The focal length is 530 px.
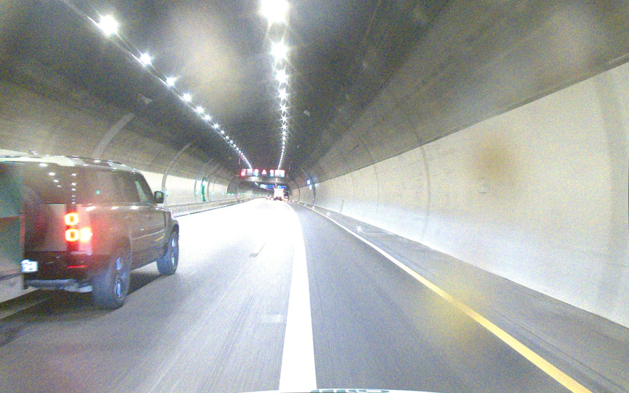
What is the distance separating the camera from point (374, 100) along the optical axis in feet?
63.6

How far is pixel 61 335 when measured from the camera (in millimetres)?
5772

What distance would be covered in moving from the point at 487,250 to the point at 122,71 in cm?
2073

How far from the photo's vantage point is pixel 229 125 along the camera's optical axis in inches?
2111

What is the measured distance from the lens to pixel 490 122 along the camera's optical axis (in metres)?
10.8

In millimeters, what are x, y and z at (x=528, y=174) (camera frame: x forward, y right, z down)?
(9561, 3776, -327)

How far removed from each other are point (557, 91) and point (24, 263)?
7362mm

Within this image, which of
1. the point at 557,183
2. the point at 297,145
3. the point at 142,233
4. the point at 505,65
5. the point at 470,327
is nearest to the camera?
the point at 470,327

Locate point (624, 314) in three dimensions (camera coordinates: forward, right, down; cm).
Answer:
(637, 368, 139)

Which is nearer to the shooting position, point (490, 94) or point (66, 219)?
point (66, 219)

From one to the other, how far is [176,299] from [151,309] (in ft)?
2.08

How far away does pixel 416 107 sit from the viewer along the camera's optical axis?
1556 cm

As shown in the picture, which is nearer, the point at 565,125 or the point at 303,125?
the point at 565,125

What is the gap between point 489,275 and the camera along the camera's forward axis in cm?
967

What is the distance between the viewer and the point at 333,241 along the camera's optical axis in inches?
673

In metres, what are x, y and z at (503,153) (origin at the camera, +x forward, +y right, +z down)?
(10.53, 3.65, -0.76)

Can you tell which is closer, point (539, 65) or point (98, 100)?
point (539, 65)

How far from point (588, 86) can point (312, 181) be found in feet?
234

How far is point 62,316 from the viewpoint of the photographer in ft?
18.1

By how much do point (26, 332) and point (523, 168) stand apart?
8.23 m

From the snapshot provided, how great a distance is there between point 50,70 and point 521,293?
20402 millimetres

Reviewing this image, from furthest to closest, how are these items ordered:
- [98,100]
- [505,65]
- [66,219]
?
1. [98,100]
2. [505,65]
3. [66,219]

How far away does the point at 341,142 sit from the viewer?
1331 inches
